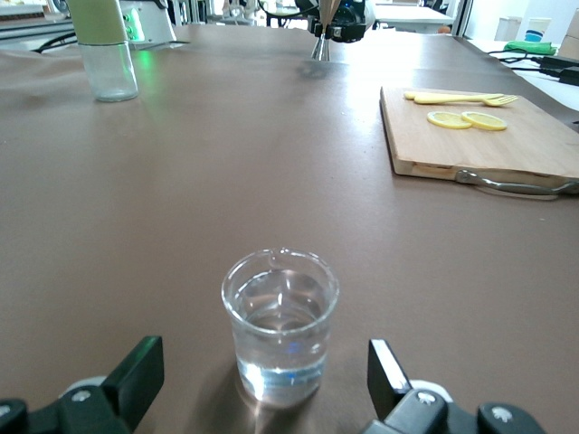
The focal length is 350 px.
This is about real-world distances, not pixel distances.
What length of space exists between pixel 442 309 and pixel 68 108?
572 millimetres

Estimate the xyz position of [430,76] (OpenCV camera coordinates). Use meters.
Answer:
(0.307, -0.316, 0.772)

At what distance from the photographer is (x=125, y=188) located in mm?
326

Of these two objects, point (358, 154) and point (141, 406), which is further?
point (358, 154)

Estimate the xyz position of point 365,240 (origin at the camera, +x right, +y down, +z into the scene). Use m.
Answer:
(0.057, 0.017, 0.268)

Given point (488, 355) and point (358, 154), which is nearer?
point (488, 355)

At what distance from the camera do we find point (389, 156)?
0.401m

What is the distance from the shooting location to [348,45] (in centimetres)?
111.8

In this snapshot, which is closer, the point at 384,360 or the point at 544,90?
the point at 384,360

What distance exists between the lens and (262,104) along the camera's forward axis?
1.834 ft

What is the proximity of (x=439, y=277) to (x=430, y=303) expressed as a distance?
0.091ft

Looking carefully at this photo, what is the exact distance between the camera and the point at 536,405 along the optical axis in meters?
0.163

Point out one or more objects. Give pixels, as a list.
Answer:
- small clear glass beaker (280, 325)

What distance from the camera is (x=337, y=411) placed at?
15.9 centimetres

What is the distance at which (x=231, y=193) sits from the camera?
1.065ft

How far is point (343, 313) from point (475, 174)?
0.743 ft

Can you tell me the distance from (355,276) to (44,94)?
622 millimetres

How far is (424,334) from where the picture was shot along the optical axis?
0.642 feet
